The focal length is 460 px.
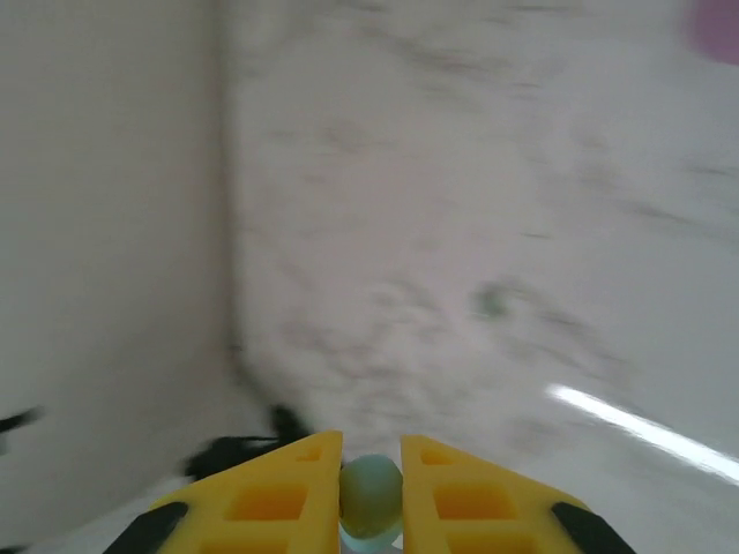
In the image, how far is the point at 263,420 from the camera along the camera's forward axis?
75.5 cm

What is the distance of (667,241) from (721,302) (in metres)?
0.036

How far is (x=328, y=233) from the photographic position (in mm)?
500

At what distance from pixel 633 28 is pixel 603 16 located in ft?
0.061

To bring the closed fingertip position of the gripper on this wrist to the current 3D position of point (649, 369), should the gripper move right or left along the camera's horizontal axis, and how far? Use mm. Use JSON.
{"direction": "right", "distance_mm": 146}

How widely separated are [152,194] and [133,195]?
0.029 metres

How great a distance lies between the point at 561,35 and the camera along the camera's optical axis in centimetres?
25.4

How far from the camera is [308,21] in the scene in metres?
0.485

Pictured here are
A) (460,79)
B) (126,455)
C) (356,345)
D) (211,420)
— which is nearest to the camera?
(460,79)

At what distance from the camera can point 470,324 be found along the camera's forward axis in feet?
1.115

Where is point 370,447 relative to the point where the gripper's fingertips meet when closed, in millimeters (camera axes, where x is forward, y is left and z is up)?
(388, 0, -141)

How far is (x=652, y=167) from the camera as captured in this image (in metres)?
0.224

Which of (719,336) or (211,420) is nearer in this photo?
(719,336)

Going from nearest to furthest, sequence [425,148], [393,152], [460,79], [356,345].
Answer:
[460,79] → [425,148] → [393,152] → [356,345]

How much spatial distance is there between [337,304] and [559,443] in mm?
276

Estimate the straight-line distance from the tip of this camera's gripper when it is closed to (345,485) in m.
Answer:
0.008

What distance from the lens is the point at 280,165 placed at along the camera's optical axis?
23.07 inches

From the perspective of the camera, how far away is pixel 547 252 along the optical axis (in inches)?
10.94

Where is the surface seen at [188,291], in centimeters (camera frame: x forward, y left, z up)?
(78.2, 31.1, -1.9)

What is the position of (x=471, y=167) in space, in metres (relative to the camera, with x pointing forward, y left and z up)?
(0.321, -0.072, 0.080)

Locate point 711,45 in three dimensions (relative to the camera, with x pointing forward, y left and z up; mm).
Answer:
(198, -150, 103)

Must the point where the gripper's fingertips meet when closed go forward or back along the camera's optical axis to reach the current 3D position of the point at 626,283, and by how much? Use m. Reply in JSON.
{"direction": "forward", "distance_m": 0.147}

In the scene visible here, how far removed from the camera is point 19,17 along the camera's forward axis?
58.8cm

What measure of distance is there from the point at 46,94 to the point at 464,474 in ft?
2.518

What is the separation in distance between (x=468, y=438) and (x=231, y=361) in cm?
60.5

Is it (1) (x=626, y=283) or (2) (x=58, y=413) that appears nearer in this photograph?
(1) (x=626, y=283)
